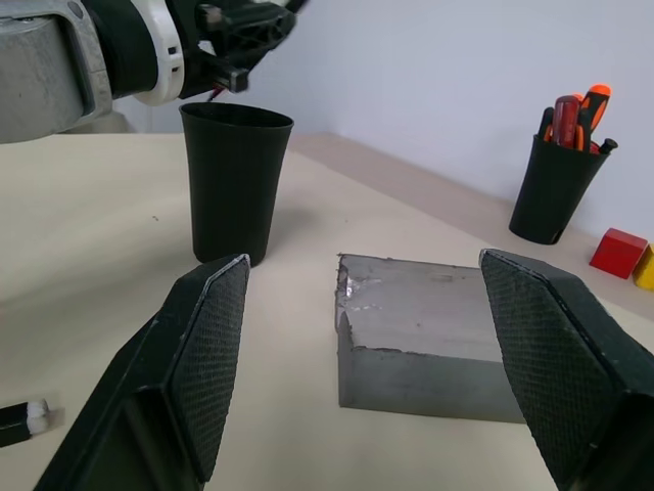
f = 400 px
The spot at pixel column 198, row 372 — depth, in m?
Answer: 0.067
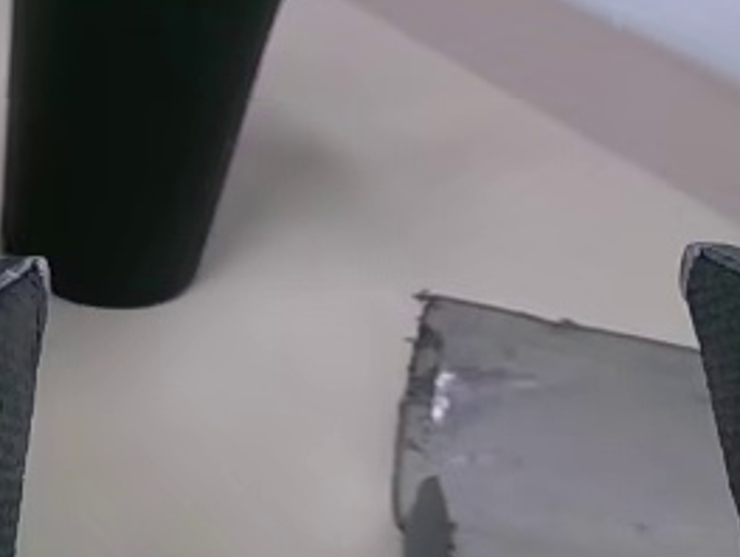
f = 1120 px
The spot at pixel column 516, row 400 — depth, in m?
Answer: 0.281
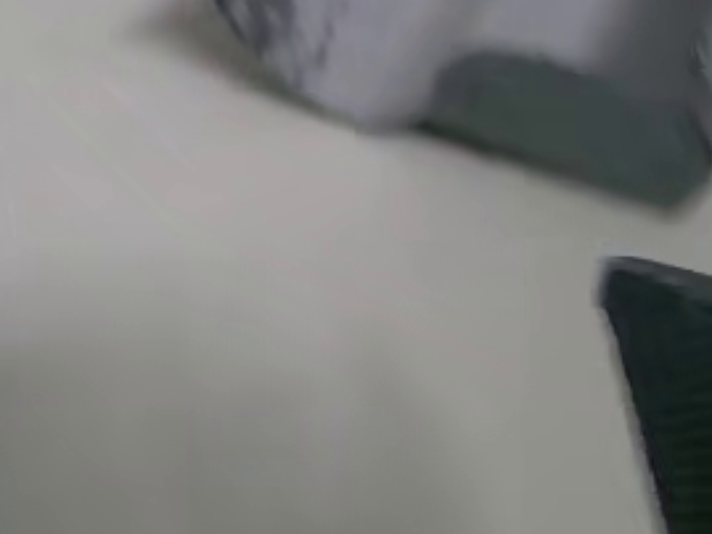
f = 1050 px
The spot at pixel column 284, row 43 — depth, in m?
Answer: 0.244
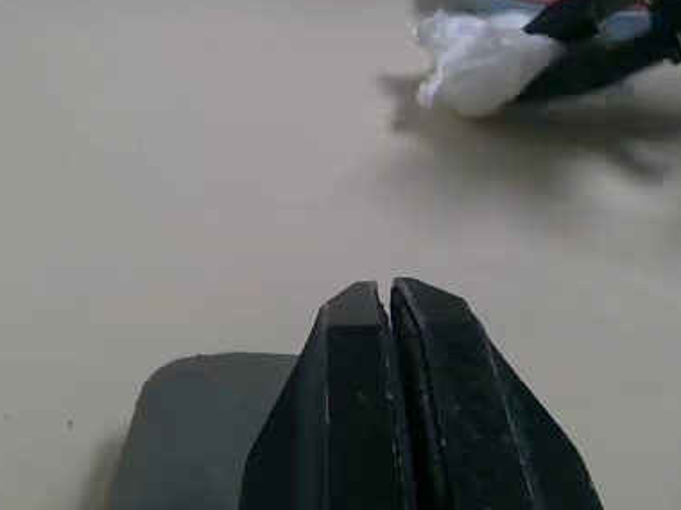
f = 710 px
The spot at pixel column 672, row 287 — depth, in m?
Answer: 0.225
